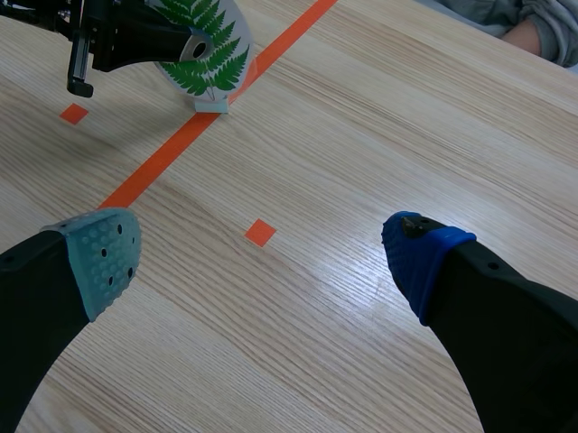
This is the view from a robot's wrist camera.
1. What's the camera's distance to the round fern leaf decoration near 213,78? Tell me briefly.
12.2in from the camera.
